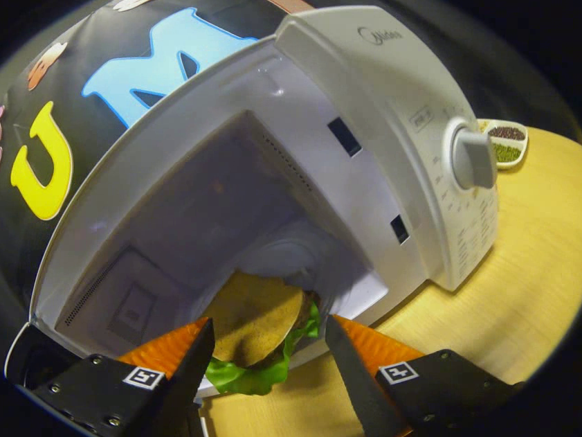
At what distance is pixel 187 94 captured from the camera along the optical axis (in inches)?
3.06

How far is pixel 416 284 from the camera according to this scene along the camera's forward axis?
16.1cm

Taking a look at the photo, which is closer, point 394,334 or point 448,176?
point 448,176

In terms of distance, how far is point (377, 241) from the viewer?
132mm

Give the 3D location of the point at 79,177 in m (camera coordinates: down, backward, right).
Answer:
(-0.122, -0.343, -0.478)

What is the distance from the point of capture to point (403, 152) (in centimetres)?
9.3

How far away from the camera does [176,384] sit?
5.9cm

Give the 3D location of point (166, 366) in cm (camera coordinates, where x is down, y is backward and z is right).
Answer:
(7.7, -7.0, -5.5)

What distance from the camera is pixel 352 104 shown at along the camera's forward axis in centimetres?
8.8

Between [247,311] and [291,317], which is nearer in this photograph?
[291,317]

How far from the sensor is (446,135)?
0.087 meters

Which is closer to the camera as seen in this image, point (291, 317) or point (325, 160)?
point (325, 160)

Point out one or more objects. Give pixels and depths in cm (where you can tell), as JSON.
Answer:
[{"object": "microwave", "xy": [263, 202]}, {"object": "burger", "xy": [257, 323], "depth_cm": 15.0}, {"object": "wooden table", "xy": [526, 264]}, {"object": "small dish", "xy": [506, 143]}, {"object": "pale round turntable", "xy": [297, 254]}, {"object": "door", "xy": [34, 358]}]

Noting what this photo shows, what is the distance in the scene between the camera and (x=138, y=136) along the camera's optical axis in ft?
0.254

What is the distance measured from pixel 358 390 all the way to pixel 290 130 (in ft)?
0.463

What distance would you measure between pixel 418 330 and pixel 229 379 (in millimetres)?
153

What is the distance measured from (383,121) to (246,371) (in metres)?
0.186

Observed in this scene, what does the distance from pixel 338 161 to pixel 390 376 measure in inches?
4.41
